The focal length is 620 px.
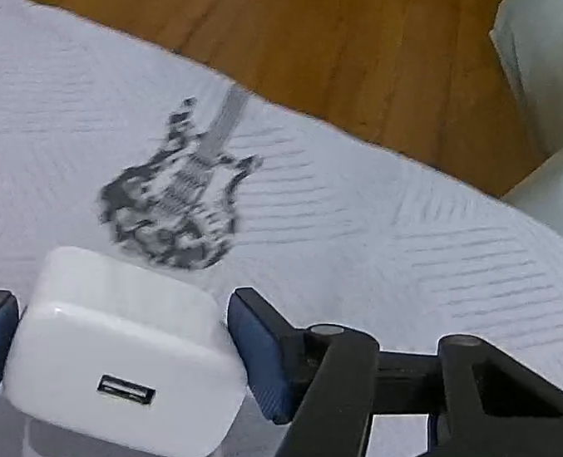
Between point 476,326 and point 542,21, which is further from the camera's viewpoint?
point 542,21

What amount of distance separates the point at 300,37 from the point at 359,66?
15.9 centimetres

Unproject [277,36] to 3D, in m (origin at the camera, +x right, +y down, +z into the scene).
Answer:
(0.000, -0.451, 1.424)

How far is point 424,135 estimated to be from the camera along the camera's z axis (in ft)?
4.341

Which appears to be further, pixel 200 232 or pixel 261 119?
pixel 261 119

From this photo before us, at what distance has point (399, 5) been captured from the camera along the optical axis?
1.590m

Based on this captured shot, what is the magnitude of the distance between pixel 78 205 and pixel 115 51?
83mm

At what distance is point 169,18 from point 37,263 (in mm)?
1322

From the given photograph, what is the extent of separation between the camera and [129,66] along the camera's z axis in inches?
9.88

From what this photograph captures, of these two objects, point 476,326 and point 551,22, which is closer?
point 476,326

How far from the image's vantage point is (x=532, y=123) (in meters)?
0.808

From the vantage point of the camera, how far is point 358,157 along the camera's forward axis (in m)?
0.245

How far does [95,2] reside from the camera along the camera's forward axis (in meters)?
1.396

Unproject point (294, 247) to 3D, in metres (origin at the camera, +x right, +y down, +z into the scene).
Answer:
(0.005, 0.007, 0.217)

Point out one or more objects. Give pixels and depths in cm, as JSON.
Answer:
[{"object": "charger", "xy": [125, 352], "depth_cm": 11.1}]

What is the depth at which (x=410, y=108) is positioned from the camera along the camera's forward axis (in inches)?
53.64

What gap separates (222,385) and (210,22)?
4.617ft

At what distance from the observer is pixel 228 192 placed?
0.226 metres
